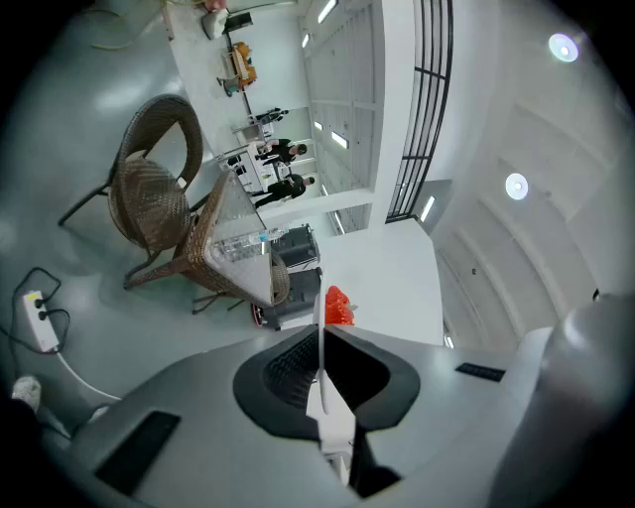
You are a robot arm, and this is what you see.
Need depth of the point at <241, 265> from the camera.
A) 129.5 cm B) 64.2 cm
B
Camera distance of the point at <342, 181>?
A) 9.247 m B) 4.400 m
B
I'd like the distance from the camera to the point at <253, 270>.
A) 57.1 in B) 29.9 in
B
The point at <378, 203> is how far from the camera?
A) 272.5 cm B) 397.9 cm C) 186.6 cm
A
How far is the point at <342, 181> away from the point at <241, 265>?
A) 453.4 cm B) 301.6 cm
A
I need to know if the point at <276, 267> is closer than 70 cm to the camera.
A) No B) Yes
A
